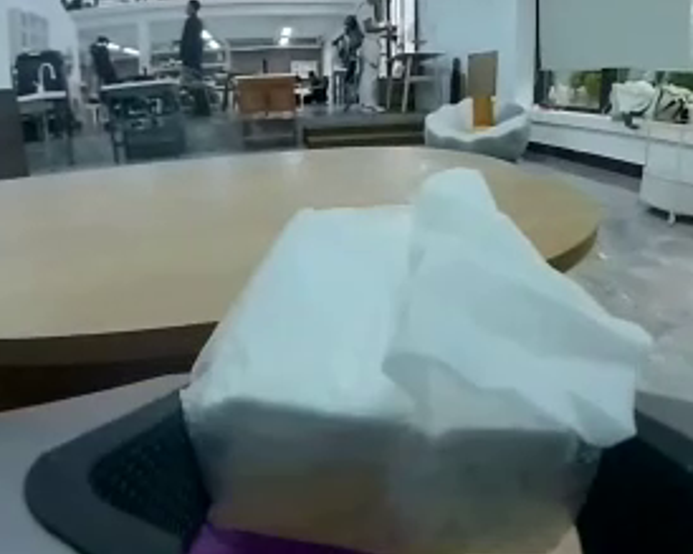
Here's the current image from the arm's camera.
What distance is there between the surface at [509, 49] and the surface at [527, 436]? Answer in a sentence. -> The surface at [509, 49] and the surface at [527, 436] sit about 4075 mm from each other.
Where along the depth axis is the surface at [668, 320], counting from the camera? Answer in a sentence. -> The surface at [668, 320] lies at roughly 814 mm from the camera.
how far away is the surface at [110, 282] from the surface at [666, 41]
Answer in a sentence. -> A string stretched from the surface at [666, 41] to the surface at [110, 282] would measure 3152 mm.
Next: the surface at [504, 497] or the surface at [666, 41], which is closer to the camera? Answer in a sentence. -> Checking the surface at [504, 497] against the surface at [666, 41], the one with less depth is the surface at [504, 497].
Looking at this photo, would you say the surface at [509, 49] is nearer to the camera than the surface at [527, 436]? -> No.
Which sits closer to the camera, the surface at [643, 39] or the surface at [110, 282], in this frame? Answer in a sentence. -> Measured from the camera, the closer of the surface at [643, 39] and the surface at [110, 282] is the surface at [110, 282].
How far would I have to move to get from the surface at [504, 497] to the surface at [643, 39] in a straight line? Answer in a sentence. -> From the surface at [504, 497] to the surface at [643, 39] it is 3231 mm.
